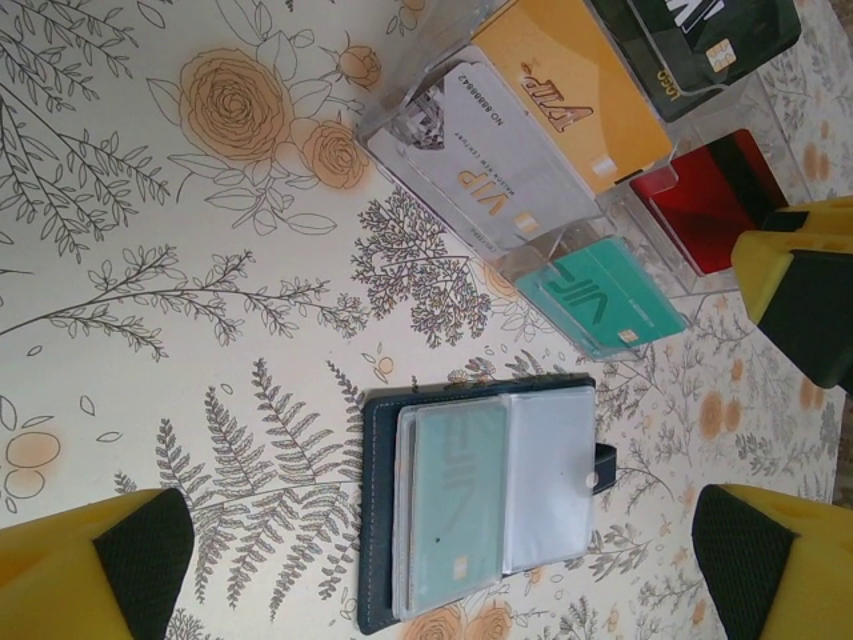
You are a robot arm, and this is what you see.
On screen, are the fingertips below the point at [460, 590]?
No
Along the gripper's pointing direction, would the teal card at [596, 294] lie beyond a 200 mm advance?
No
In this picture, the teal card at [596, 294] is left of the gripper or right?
right
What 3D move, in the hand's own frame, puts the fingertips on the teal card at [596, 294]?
Right: 80 mm; down: 29 mm; forward: 170 mm
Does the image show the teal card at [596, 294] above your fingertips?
Yes
